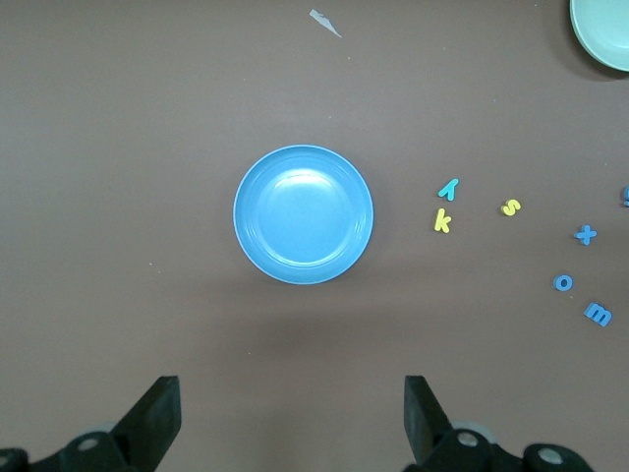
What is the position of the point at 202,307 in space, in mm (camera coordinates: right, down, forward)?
(-174, 102, 578)

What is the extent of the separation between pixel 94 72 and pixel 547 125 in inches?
25.66

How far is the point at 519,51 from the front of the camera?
1.753 feet

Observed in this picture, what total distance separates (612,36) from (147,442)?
710mm

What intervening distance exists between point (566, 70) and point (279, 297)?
1.735ft

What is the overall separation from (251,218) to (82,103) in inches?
11.42

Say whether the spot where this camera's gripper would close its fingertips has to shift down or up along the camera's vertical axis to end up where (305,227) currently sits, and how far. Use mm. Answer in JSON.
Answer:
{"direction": "up", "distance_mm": 81}

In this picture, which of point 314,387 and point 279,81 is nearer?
point 279,81

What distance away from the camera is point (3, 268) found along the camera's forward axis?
1.860ft

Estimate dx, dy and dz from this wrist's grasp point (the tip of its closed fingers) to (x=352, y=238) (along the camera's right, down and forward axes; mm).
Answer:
(61, -65, 392)

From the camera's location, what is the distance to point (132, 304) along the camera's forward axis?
22.68 inches

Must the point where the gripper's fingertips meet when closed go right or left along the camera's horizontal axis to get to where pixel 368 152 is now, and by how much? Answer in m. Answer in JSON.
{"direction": "right", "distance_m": 0.083}

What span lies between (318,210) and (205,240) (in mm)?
173

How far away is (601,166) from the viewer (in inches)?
21.90

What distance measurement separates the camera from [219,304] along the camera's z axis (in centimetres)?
57.7

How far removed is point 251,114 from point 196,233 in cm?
19.0

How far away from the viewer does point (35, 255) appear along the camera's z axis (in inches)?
22.23

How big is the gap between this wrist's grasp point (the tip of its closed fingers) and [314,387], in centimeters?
46.4

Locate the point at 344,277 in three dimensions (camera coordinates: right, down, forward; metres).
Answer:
(0.040, 0.056, 0.574)

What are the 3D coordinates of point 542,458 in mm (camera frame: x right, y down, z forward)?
(56, 55, 94)

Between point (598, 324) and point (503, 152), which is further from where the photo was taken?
point (598, 324)

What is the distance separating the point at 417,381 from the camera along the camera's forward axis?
142 millimetres

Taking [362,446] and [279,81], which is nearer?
[279,81]

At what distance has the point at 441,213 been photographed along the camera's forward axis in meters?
0.559

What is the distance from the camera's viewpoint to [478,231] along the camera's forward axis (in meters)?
0.567
